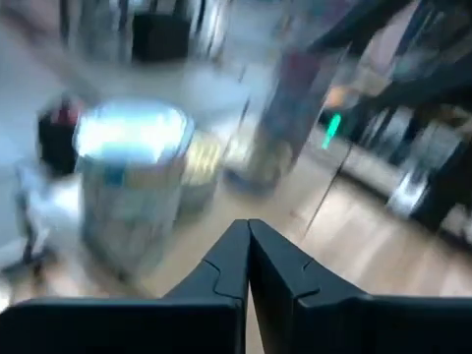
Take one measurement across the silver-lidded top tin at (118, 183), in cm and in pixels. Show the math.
True size: about 7.4 cm
Opposite edges: (82, 176), (179, 195)
Apparent size = sqrt((179 - 82)^2 + (195 - 176)^2) = 99 px
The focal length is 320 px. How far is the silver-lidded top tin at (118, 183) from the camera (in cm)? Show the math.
Distance = focal length * true size / apparent size = 320 * 7.4 / 99 = 23.9 cm
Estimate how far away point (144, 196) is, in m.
0.233
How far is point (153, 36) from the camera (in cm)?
314.9
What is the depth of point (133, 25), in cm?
315.8
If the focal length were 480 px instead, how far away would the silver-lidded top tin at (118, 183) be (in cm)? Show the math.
Distance = focal length * true size / apparent size = 480 * 7.4 / 99 = 35.9 cm
